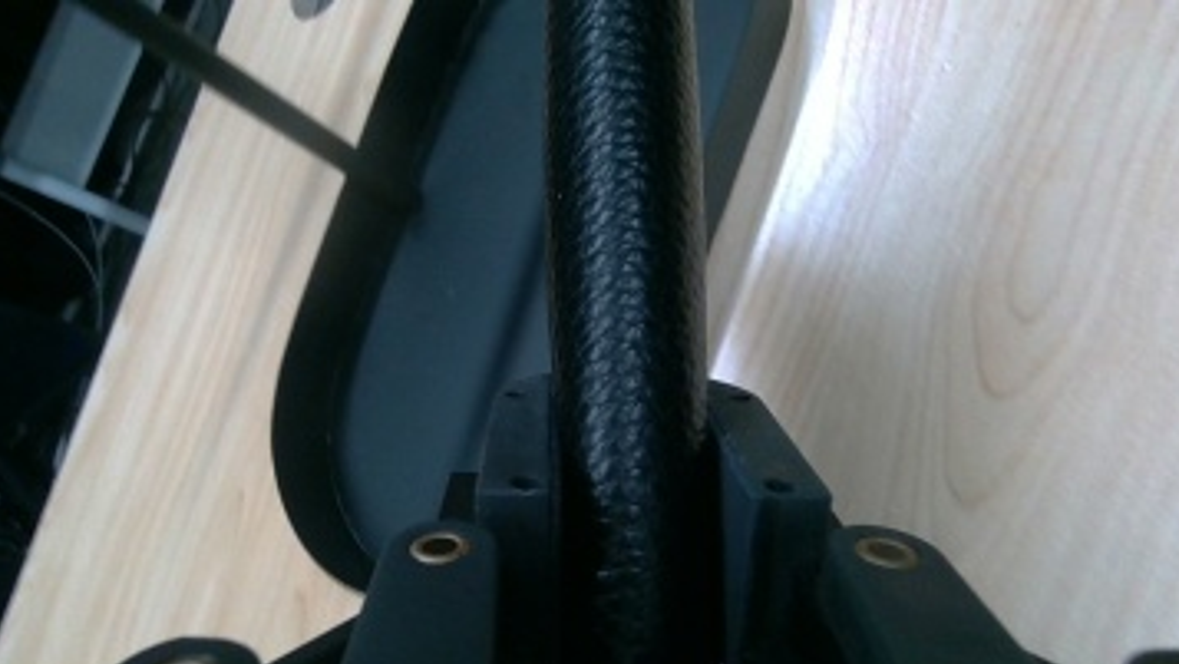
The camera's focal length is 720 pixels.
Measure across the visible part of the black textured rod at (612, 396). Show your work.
Real size ≈ 1.9 cm
Edges: (556, 396), (705, 396)
Size in pixels = 705 − 556 = 149 px
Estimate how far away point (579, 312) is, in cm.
9.2
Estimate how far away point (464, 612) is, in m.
0.06
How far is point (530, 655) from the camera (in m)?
0.08
